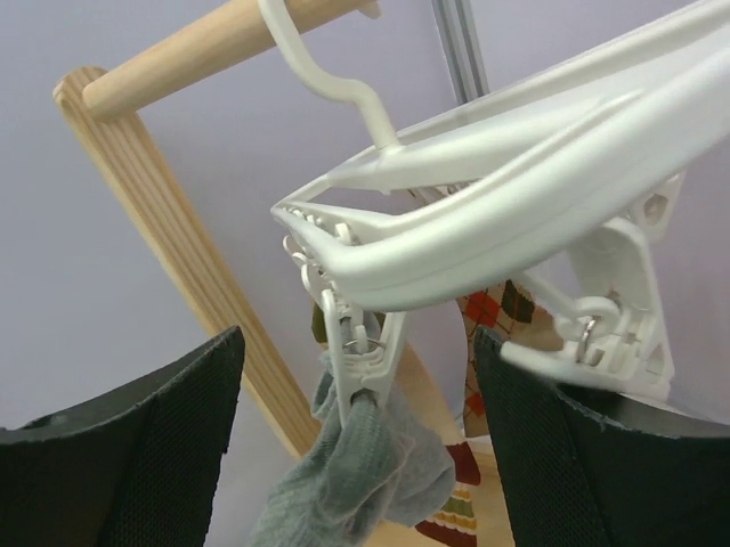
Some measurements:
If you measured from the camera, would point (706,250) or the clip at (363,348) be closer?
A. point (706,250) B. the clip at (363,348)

B

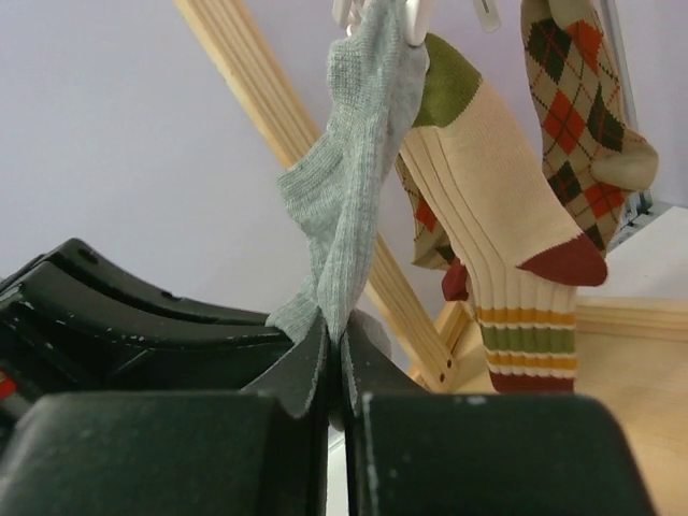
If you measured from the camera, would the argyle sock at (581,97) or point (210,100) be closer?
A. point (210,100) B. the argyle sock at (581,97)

B

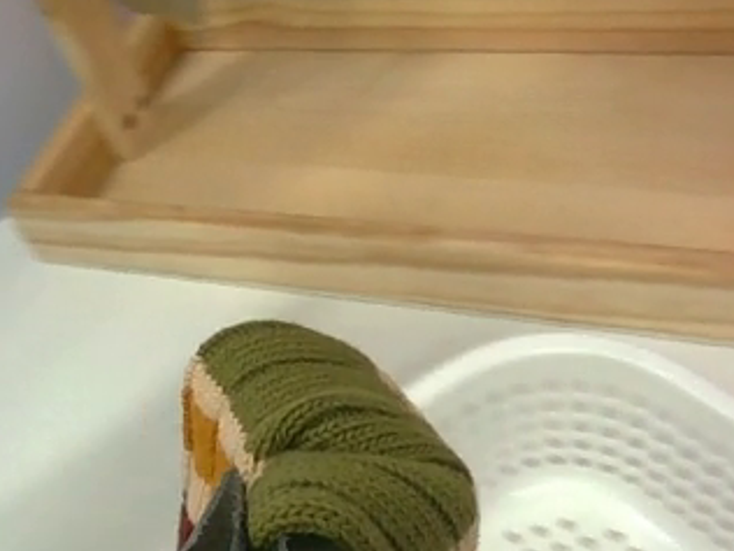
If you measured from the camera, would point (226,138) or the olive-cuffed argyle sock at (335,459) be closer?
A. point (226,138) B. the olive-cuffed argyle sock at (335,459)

B

